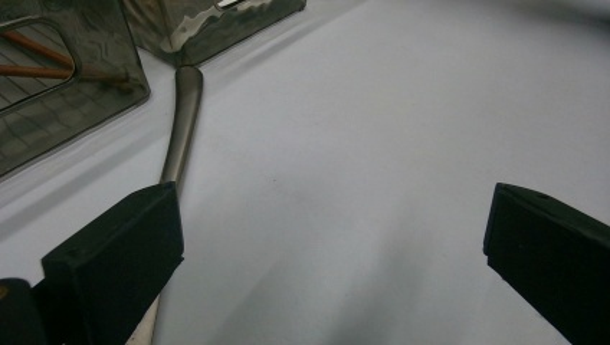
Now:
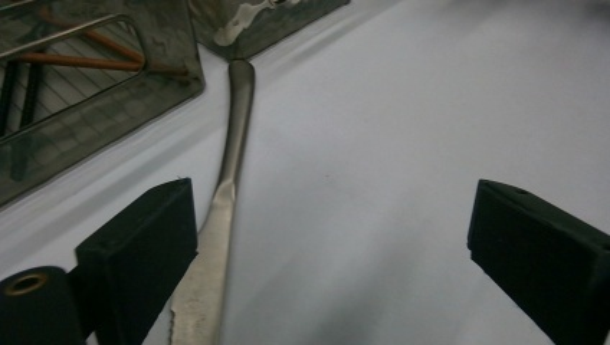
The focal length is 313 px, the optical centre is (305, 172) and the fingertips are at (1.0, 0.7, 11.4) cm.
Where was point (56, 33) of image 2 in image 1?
out of view
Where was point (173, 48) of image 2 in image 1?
[110, 54]
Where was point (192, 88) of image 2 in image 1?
[135, 95]
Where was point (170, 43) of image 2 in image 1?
[106, 49]
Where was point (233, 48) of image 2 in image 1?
[181, 54]
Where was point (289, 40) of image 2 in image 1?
[241, 46]
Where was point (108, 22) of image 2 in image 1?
[25, 24]
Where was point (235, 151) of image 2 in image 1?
[177, 159]
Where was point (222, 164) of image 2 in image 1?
[162, 173]
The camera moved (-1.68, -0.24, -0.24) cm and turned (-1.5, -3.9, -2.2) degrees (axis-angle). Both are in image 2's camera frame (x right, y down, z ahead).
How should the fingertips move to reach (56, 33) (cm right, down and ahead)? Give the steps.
Match in image 1: out of view, so can't triangulate
Depth ~ 12.4 cm
Right of the camera = (x - centre x) * depth / focal length = (56 - 305) * 12.4 / 313 = -9.9 cm
Down from the camera = (y - centre y) * depth / focal length = (33 - 172) * 12.4 / 313 = -5.5 cm
From the fingertips = (right, down, depth) - fingertips = (-9.9, -5.5, 12.4) - (1.0, 0.7, 11.4) = (-10.9, -6.2, 1.0) cm
Between the fingers? no
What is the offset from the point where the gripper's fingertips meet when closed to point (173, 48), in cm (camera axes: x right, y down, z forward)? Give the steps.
Match in image 1: (110, 54)
Lens distortion: small
Without the rotation = (110, 54) rotated by (1.5, 3.9, 2.2) degrees = (141, 42)
Disparity in x = 141 - 173 = -32 px
Pixels from centre = 141 - 305 = -164 px
Depth = (focal length * move right - pixels from centre * move ahead) / disparity = (313 * (-1.68) - (-164) * (-0.24)) / (-32) = (-525.84 - 39.36) / (-32) = -565.2 / (-32) = 17.7 cm
Right of the camera = (x - centre x) * depth / focal length = (173 - 305) * 17.7 / 313 = -7.5 cm
Down from the camera = (y - centre y) * depth / focal length = (48 - 172) * 17.7 / 313 = -7.0 cm
From the fingertips = (right, down, depth) - fingertips = (-7.5, -7.0, 17.7) - (1.0, 0.7, 11.4) = (-8.5, -7.7, 6.3) cm
Between the fingers? no
